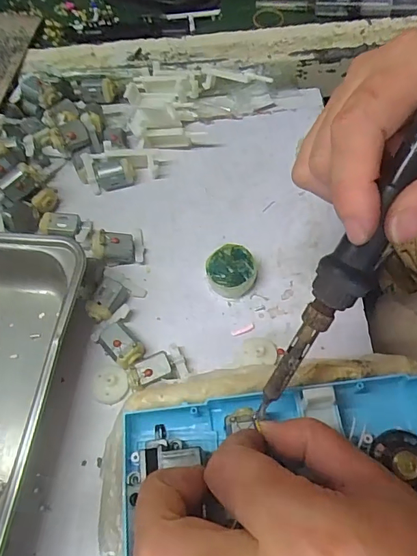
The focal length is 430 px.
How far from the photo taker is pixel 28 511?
241mm

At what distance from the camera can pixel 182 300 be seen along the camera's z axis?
0.298 meters

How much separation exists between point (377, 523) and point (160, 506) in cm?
7.1

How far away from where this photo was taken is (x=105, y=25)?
0.417 m

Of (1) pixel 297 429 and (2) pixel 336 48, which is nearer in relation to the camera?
(1) pixel 297 429

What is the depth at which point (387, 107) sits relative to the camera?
6.13 inches

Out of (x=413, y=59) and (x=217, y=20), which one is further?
(x=217, y=20)

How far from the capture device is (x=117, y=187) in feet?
1.120

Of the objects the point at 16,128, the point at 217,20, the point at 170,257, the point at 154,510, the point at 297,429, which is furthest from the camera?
the point at 217,20

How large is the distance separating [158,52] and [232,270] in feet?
0.759

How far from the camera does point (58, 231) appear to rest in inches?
12.17

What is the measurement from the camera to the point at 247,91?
367mm

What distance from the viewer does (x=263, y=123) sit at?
1.203ft

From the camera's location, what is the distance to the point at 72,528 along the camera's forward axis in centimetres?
23.8

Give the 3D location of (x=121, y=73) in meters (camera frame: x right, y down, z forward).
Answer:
(-0.078, -0.182, 0.386)

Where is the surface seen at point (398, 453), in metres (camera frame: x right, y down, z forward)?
(0.090, 0.083, 0.205)

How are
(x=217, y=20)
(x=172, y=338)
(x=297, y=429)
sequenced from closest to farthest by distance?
(x=297, y=429), (x=172, y=338), (x=217, y=20)

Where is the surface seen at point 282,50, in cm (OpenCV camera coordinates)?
(6.5, -20.1, 38.3)

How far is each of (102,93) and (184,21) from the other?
117 mm

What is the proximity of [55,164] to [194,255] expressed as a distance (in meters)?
0.148

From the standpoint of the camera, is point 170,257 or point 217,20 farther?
point 217,20

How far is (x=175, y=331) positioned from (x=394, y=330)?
17.5cm

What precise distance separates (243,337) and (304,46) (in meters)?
0.274
